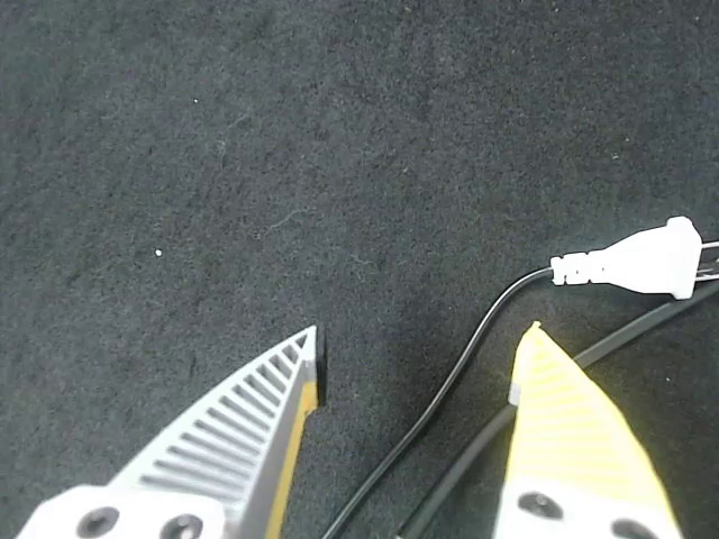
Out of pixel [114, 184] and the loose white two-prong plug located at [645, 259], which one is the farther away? Pixel [114, 184]
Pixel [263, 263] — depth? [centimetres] 17.3 centimeters
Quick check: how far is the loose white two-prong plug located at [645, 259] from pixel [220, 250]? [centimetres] 13.4 centimeters
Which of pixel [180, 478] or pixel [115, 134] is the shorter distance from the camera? Pixel [180, 478]
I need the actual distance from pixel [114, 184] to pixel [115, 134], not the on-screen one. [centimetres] 1.9 centimeters
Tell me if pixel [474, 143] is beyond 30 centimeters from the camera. No
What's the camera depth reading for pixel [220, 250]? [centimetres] 17.5 centimeters
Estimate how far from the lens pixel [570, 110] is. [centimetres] 17.6 centimeters
